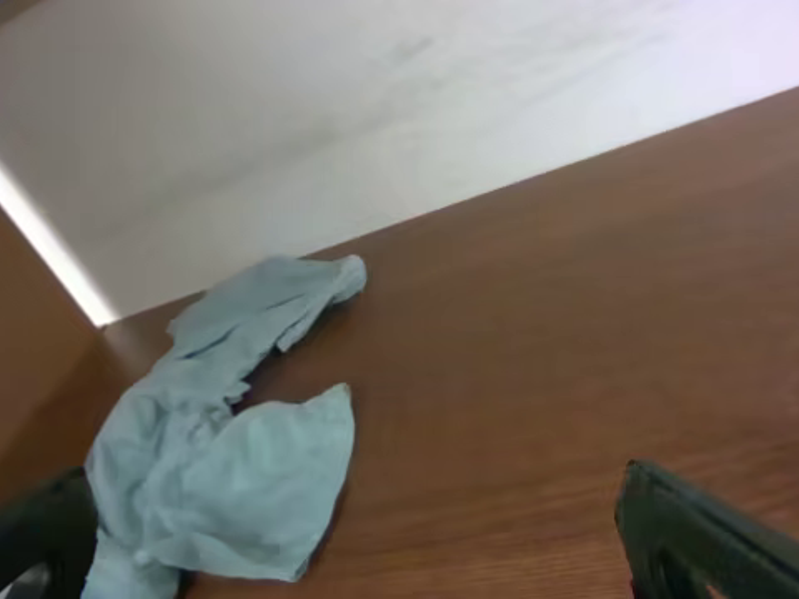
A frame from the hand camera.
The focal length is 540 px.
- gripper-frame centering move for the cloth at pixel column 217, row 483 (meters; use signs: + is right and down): (-0.095, 0.192)
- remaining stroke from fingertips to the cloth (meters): 0.195
